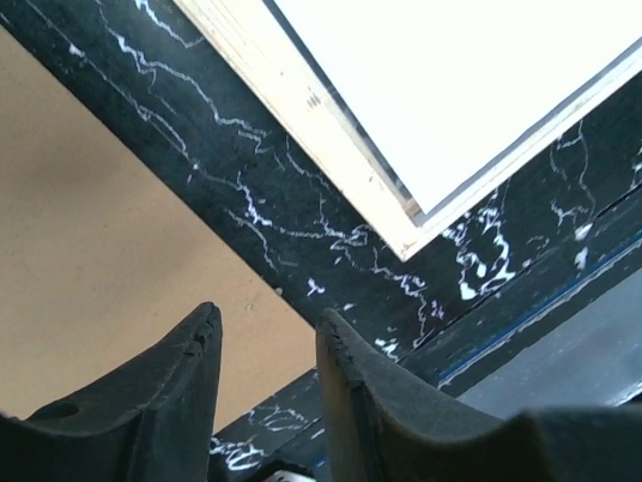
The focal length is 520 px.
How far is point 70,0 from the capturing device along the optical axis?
5.48 inches

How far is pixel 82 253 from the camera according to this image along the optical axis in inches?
7.47

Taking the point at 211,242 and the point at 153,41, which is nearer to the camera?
the point at 153,41

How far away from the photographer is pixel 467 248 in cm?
31.9

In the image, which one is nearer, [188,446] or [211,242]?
[188,446]

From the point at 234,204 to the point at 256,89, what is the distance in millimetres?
63

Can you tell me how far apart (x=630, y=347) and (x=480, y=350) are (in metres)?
0.304

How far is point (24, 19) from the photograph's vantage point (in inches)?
5.39

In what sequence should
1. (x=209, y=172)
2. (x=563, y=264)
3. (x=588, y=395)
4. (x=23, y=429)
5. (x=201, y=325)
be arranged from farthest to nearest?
(x=588, y=395), (x=563, y=264), (x=209, y=172), (x=201, y=325), (x=23, y=429)

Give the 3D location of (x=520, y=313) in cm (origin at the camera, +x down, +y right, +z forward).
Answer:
(5.7, 15.5, 41.8)

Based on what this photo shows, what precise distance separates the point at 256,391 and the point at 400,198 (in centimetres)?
15.3

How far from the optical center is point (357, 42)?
0.582 ft

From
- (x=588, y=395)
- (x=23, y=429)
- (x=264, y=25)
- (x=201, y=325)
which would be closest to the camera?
(x=23, y=429)

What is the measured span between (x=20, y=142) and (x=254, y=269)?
118 mm

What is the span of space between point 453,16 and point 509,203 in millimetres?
143

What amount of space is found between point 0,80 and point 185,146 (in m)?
0.063

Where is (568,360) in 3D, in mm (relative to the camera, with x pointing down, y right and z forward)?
(123, 253, 553)

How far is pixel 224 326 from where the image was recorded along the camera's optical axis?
25.5cm

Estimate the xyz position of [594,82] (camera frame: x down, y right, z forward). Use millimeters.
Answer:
(-70, 120, 240)

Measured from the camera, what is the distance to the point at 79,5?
0.463ft

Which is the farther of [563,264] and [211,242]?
[563,264]

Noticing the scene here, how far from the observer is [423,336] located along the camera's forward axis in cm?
36.9

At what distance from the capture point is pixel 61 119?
15.5cm
